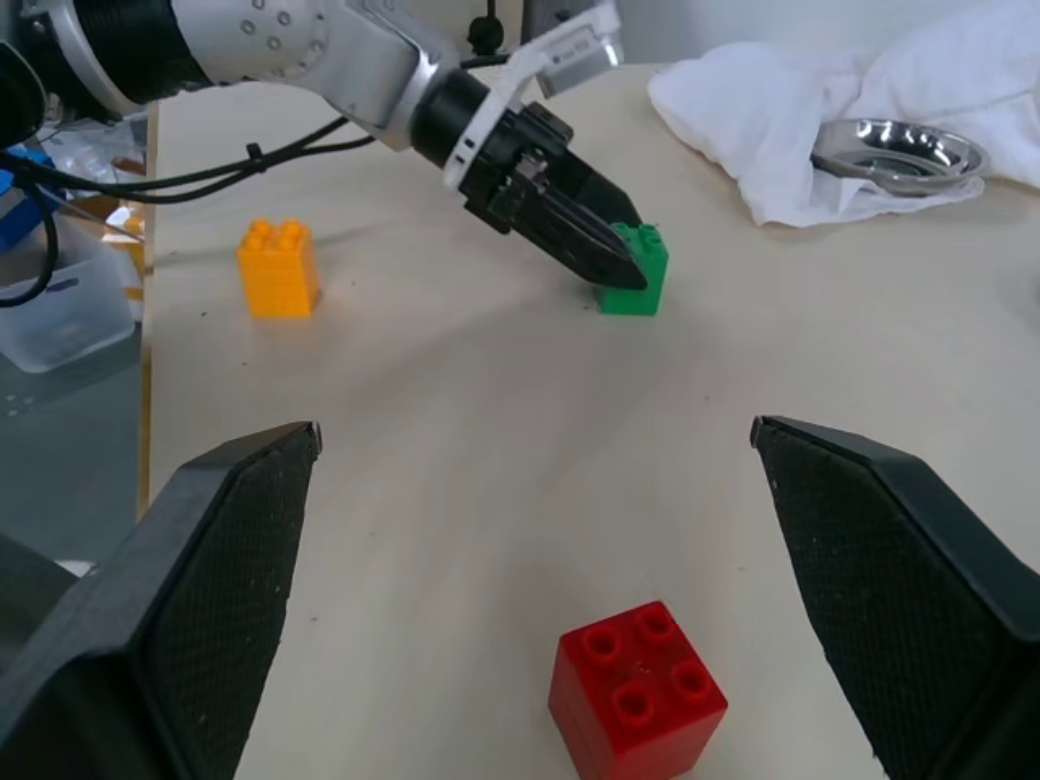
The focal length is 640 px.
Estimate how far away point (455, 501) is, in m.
0.246
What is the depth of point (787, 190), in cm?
45.9
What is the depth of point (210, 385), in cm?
29.2
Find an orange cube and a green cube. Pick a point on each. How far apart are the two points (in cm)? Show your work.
Orange cube: pixel (277, 255), depth ≈ 31.3 cm
Green cube: pixel (644, 239), depth ≈ 33.7 cm
Difference in the image plane ≈ 18.5 cm
Depth difference = 33.7 - 31.3 = 2.4 cm
Total distance = sqrt(difference in the image plane^2 + depth difference^2) = sqrt(18.5^2 + 2.4^2) = 18.7 cm
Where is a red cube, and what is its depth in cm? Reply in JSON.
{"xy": [637, 706], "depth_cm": 15.0}
